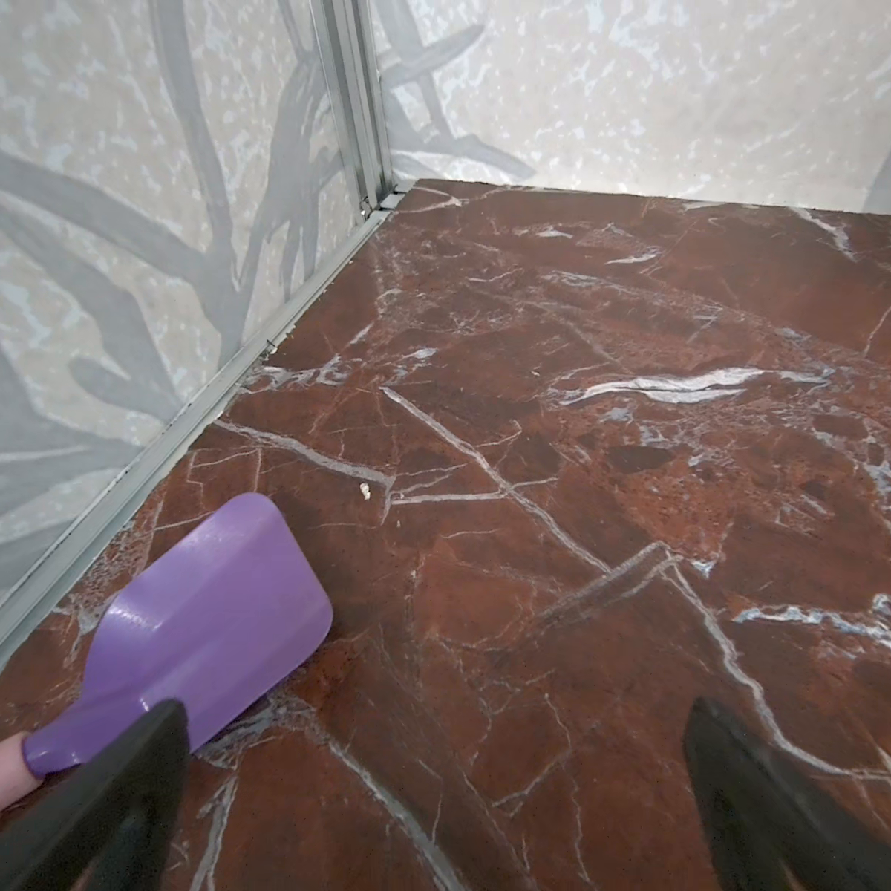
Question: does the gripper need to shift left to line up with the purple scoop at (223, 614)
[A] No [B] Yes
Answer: B

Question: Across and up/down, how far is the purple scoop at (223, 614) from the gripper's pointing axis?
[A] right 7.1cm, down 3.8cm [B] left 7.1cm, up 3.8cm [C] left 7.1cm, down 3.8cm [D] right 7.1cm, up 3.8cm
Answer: C

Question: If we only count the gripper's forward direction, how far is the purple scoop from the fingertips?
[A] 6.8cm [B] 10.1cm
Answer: A

